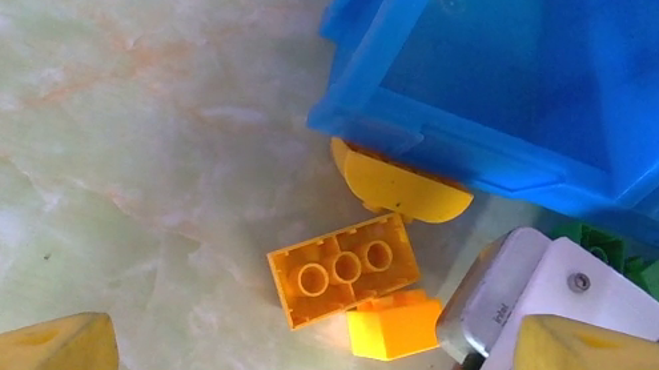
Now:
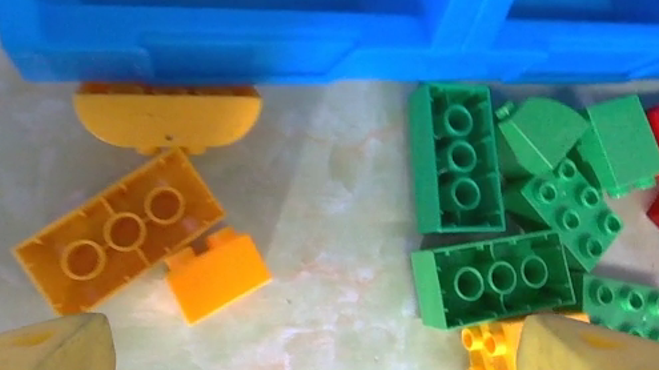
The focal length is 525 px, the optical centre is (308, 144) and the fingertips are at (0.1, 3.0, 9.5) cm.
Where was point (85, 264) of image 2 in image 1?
[313, 283]
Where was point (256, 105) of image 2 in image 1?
[468, 201]
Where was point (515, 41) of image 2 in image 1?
out of view
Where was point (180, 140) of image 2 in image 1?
[403, 208]
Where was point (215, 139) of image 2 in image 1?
[426, 215]
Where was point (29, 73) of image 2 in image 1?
[316, 121]
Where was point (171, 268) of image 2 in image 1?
[358, 308]
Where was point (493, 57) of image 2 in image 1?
[650, 221]
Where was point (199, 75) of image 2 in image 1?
[427, 162]
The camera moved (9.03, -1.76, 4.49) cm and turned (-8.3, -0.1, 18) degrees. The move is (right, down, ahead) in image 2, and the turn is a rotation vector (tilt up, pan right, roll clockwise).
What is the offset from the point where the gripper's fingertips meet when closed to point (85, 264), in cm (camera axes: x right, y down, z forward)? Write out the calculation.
Same point in image 1: (313, 283)
Lens distortion: small
With the camera's turn undone = (313, 283) rotated by (8.3, 0.1, -18) degrees = (344, 197)
Parallax in x = 344 - 85 = 259 px
Pixels from centre = 344 - 308 = 36 px
Depth = (focal length * move right - pixels from centre * move ahead) / parallax = (525 * 9.03 - 36 * 4.49) / 259 = (4740.75 - 161.64) / 259 = 4579.11 / 259 = 17.7 cm
Right of the camera = (x - centre x) * depth / focal length = (85 - 308) * 17.7 / 525 = -7.5 cm
Down from the camera = (y - centre y) * depth / focal length = (264 - 144) * 17.7 / 525 = 4.0 cm
From the fingertips = (right, down, depth) - fingertips = (-7.5, 4.0, 17.7) - (0.1, 3.0, 9.5) = (-7.6, 1.0, 8.2) cm
Between the fingers? no
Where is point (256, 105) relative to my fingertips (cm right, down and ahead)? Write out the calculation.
Same point in image 1: (468, 201)
Lens distortion: small
With the camera's turn undone = (468, 201) rotated by (8.3, 0.1, -18) degrees = (467, 74)
Parallax in x = 467 - 256 = 211 px
Pixels from centre = 467 - 308 = 159 px
Depth = (focal length * move right - pixels from centre * move ahead) / parallax = (525 * 9.03 - 159 * 4.49) / 211 = (4740.75 - 713.91) / 211 = 4026.84 / 211 = 19.1 cm
Right of the camera = (x - centre x) * depth / focal length = (256 - 308) * 19.1 / 525 = -1.9 cm
Down from the camera = (y - centre y) * depth / focal length = (105 - 144) * 19.1 / 525 = -1.4 cm
From the fingertips = (right, down, depth) - fingertips = (-1.9, -1.4, 19.1) - (0.1, 3.0, 9.5) = (-2.0, -4.4, 9.6) cm
Between the fingers? no
